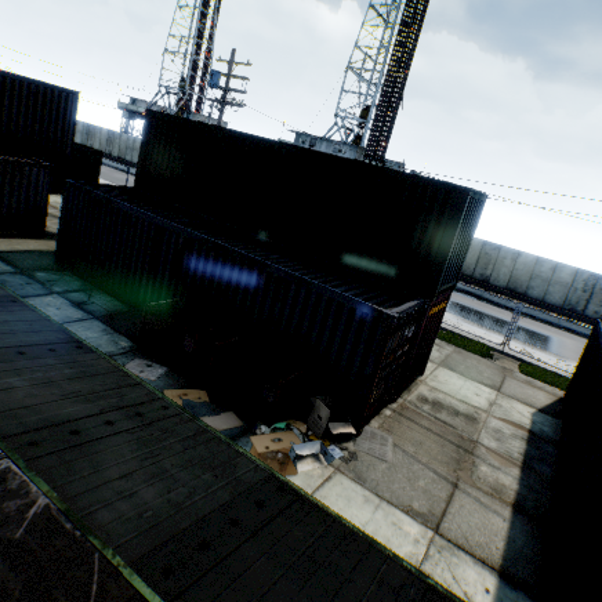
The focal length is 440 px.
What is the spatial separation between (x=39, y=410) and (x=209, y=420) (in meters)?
6.78

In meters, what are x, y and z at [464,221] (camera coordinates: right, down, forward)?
(4.32, -2.11, 11.45)

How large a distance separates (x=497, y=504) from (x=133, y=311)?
10795 mm

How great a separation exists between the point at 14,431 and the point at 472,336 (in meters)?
19.9

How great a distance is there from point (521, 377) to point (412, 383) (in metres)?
5.59

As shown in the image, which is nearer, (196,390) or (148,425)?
(148,425)

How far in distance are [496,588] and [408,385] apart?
651 cm

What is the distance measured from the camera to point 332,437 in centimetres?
986

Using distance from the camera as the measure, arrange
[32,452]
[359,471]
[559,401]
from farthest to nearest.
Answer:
1. [559,401]
2. [359,471]
3. [32,452]

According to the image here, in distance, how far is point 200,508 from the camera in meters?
2.60

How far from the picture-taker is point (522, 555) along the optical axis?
8.13 m

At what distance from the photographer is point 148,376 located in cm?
1049

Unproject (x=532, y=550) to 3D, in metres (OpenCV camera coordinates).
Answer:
(4.19, 4.48, 8.31)

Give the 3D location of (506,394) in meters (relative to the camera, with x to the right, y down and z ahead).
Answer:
(6.79, 3.04, 14.79)

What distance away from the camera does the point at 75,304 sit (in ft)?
42.9

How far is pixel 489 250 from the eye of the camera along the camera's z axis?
31.4 metres

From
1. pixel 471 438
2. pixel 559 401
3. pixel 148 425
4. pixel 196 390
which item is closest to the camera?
pixel 148 425

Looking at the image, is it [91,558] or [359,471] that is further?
[359,471]

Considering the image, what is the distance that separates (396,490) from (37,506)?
315 inches

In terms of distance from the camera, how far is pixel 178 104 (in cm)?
6271

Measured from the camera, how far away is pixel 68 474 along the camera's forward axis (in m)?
2.51

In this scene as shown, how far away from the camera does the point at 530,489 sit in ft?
33.0

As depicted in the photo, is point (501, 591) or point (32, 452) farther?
point (501, 591)
